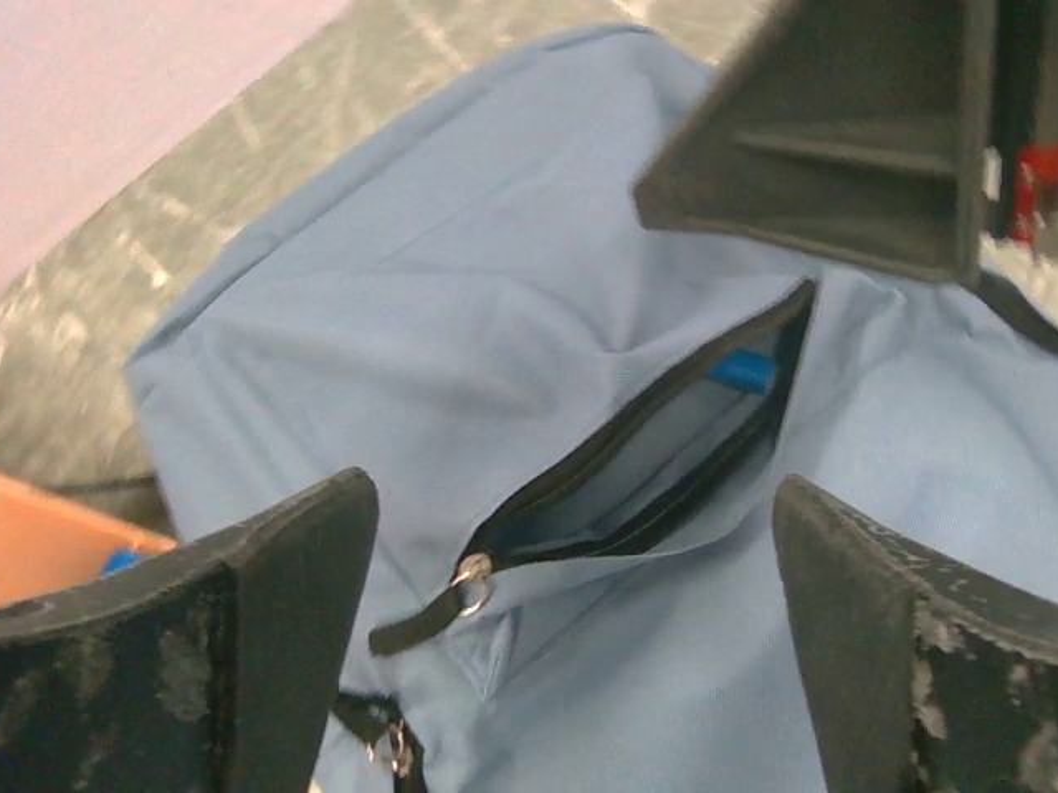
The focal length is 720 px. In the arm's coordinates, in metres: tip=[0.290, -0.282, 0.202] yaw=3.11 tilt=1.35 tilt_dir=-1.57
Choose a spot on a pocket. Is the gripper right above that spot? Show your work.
Pocket: pixel (595, 516)
Going straight down, the gripper lands at: (636, 602)
Error right in the image ≈ -0.014 m
Error up in the image ≈ 0.030 m
Image right, in the arm's axes = (cos(yaw), sin(yaw)) = (cos(3.11), sin(3.11)) = (-1.000, 0.032)
Image up, in the arm's axes = (-sin(yaw), cos(yaw)) = (-0.032, -1.000)
Move = error right × image right + error up × image up = -0.014 × (-1.000, 0.032) + 0.030 × (-0.032, -1.000) = (0.013, -0.030) m
Goal = tip + move = (0.290, -0.282) + (0.013, -0.030) = (0.303, -0.312) m
Length of the move = √(0.013² + (-0.030)²) = 0.033 m
Lined up (within 0.02 m)? 0.033 ≥ 0.02, so no
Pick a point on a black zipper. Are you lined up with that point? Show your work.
Black zipper: pixel (648, 527)
Going straight down, the gripper lands at: (636, 602)
Error right in the image ≈ 0.006 m
Error up in the image ≈ 0.024 m
Image right, in the arm's axes = (cos(yaw), sin(yaw)) = (cos(3.11), sin(3.11)) = (-1.000, 0.032)
Image up, in the arm's axes = (-sin(yaw), cos(yaw)) = (-0.032, -1.000)
Move = error right × image right + error up × image up = 0.006 × (-1.000, 0.032) + 0.024 × (-0.032, -1.000) = (-0.007, -0.024) m
Goal = tip + move = (0.290, -0.282) + (-0.007, -0.024) = (0.283, -0.306) m
Length of the move = √((-0.007)² + (-0.024)²) = 0.025 m
Lined up (within 0.02 m)? 0.025 ≥ 0.02, so no
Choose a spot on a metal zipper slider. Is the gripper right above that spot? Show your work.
Metal zipper slider: pixel (395, 636)
Going straight down, the gripper lands at: (636, 602)
Error right in the image ≈ -0.079 m
Error up in the image ≈ -0.016 m
Image right, in the arm's axes = (cos(yaw), sin(yaw)) = (cos(3.11), sin(3.11)) = (-1.000, 0.032)
Image up, in the arm's axes = (-sin(yaw), cos(yaw)) = (-0.032, -1.000)
Move = error right × image right + error up × image up = -0.079 × (-1.000, 0.032) + (-0.016) × (-0.032, -1.000) = (0.080, 0.013) m
Goal = tip + move = (0.290, -0.282) + (0.080, 0.013) = (0.370, -0.269) m
Length of the move = √(0.080² + 0.013²) = 0.081 m
Lined up (within 0.02 m)? 0.081 ≥ 0.02, so no
